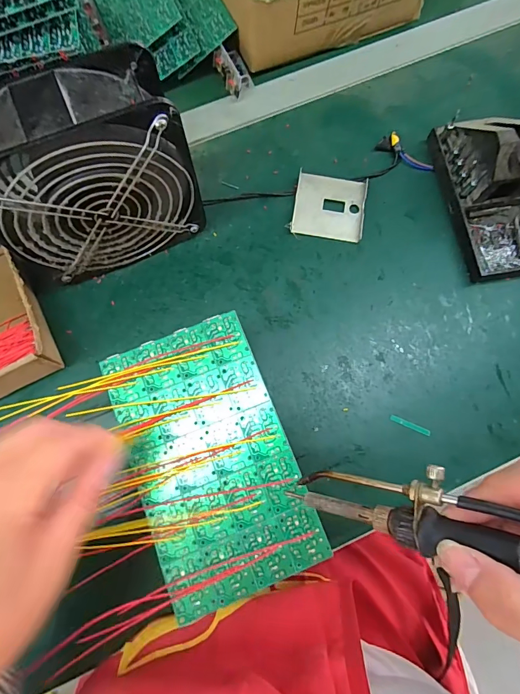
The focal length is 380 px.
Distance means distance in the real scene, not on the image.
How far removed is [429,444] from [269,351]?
15.9cm

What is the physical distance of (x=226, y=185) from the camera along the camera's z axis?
38.9cm

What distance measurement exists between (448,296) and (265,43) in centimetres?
32.1

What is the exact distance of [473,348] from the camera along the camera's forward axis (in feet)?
1.139

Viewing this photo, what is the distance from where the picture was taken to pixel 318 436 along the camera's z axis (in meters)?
0.327

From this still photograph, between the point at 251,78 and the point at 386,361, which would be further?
the point at 251,78

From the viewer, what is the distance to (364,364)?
0.343 meters

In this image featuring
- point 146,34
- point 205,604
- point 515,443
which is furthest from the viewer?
point 146,34

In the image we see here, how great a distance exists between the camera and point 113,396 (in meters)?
0.266

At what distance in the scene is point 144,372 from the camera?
0.889 feet

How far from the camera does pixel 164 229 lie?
33.8 centimetres

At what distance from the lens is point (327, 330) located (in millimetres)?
352

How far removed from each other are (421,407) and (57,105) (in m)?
0.344

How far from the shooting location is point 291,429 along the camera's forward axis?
0.330m

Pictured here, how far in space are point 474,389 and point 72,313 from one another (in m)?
0.372

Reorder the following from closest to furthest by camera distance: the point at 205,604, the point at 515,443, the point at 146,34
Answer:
the point at 205,604 → the point at 515,443 → the point at 146,34

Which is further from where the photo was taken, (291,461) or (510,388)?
(510,388)

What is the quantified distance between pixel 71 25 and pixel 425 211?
37.1cm

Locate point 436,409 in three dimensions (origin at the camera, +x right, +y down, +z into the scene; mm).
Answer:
(155, 55, 336)

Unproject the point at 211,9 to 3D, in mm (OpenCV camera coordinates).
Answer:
(-53, -366, 414)

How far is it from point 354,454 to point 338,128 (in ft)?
1.087

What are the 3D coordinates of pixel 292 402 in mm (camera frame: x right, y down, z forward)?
(28, 49, 336)

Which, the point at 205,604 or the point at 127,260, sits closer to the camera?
the point at 205,604
